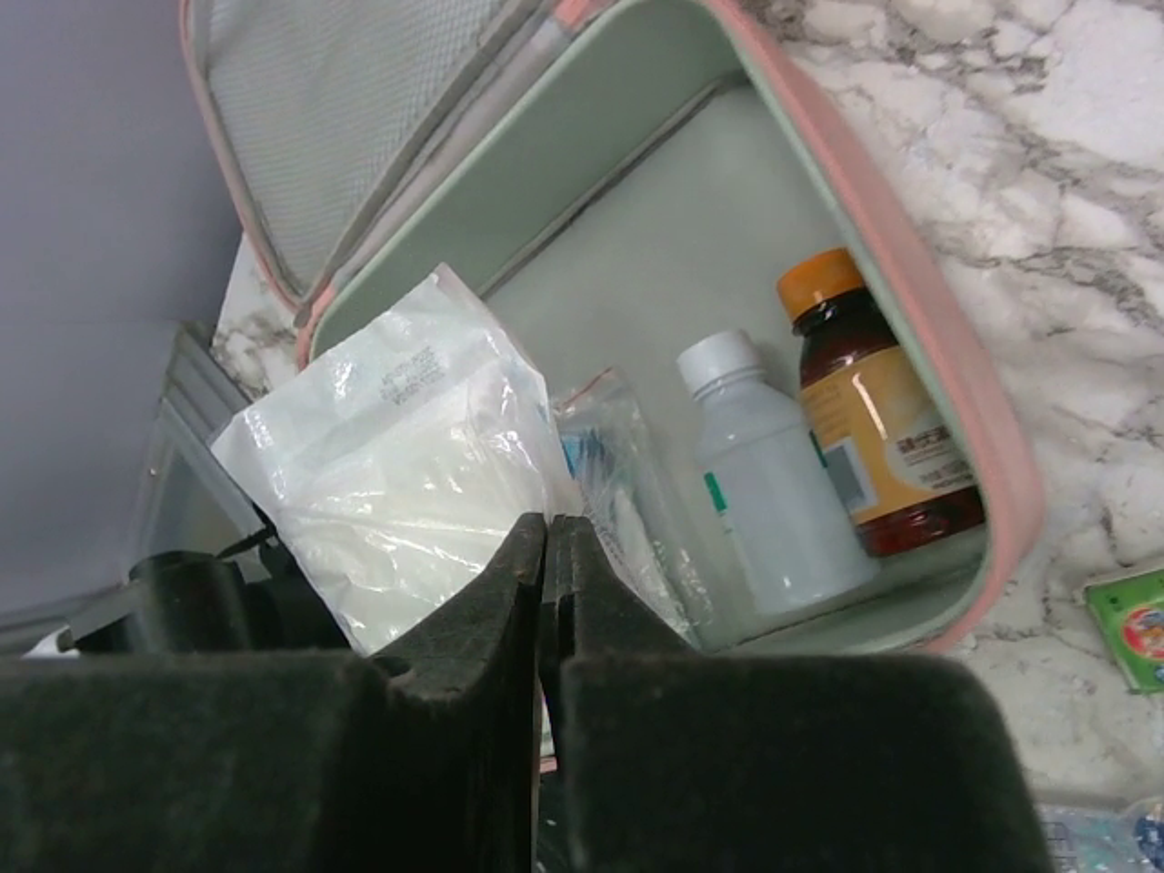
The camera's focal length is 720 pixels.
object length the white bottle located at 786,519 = 0.10 m
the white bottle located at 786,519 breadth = 0.04 m
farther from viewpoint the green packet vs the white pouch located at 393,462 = the green packet
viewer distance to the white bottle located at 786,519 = 0.24 m
